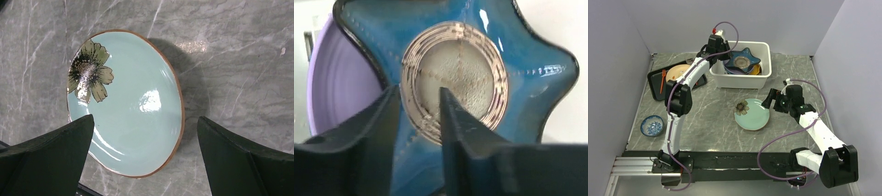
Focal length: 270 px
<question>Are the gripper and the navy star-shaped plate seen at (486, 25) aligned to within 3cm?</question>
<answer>no</answer>
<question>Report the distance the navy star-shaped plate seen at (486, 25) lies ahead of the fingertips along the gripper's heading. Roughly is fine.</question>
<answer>roughly 10cm</answer>
